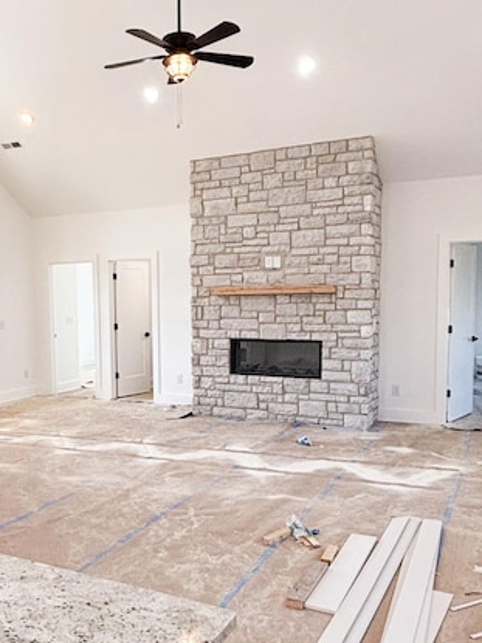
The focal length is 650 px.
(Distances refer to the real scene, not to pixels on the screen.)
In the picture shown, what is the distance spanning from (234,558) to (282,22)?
4.66 meters

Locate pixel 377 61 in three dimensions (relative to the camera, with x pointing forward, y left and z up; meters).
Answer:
(6.39, -1.20, 2.36)

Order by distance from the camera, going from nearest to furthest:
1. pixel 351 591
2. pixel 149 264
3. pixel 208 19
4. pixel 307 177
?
pixel 351 591
pixel 208 19
pixel 307 177
pixel 149 264

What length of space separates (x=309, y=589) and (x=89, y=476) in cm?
255

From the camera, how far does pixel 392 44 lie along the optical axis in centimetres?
619

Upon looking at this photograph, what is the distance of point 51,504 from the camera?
15.0 ft

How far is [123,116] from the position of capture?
7446 mm

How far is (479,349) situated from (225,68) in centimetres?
773

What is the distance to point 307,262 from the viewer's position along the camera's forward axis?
24.9 feet

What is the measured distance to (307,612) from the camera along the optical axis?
3116 millimetres

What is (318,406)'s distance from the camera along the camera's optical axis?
7.61 meters

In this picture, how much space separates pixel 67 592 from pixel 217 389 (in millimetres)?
6828

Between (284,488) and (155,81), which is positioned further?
(155,81)

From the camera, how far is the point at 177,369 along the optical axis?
8.87 m

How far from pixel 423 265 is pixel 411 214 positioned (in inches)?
23.7

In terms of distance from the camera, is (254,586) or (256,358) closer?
(254,586)

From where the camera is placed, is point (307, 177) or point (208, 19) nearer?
point (208, 19)

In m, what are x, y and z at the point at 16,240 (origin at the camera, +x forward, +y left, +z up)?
(9.34, 3.32, 1.18)

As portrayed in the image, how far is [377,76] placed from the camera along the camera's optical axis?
21.5 ft

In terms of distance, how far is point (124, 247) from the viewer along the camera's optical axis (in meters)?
9.13

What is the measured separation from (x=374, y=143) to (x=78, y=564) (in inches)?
216

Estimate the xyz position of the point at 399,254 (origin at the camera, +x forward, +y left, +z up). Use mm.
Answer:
(7815, -1738, 732)

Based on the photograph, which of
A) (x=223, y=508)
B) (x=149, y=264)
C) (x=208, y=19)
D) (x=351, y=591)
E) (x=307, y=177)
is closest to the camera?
(x=351, y=591)
